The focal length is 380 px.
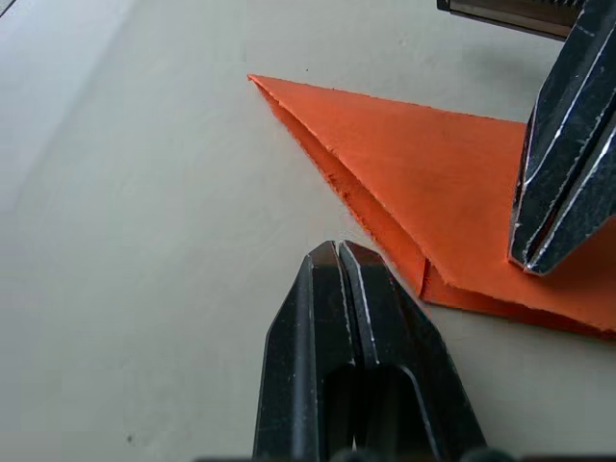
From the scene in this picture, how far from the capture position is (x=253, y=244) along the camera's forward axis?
107mm

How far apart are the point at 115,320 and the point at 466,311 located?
0.291 ft

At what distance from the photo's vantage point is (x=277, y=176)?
0.117 m

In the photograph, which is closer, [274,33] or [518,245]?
[518,245]

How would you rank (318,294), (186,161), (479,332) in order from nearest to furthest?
(318,294) < (479,332) < (186,161)

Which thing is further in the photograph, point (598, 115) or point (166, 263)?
point (166, 263)

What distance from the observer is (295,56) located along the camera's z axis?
140 millimetres

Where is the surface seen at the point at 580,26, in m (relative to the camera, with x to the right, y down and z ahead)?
(0.063, -0.047, 0.086)

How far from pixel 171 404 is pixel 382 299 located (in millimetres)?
57

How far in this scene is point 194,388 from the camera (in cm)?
8.9

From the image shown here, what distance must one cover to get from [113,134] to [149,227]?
0.133 feet

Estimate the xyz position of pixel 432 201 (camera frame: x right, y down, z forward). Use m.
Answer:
(0.033, -0.008, 0.101)

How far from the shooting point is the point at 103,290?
0.332 ft

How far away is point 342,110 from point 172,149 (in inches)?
2.22

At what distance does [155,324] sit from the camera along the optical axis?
96 mm

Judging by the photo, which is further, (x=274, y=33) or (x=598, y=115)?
(x=274, y=33)

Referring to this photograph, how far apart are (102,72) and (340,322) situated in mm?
135

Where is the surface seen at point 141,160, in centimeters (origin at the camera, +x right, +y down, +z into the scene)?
(-5.3, -2.2, 12.1)

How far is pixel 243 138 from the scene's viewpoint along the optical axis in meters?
0.125

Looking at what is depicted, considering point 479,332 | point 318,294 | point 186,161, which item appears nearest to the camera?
point 318,294

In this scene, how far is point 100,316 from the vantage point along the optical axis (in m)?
0.098

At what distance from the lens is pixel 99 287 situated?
0.102 meters

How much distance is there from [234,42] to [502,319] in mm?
132
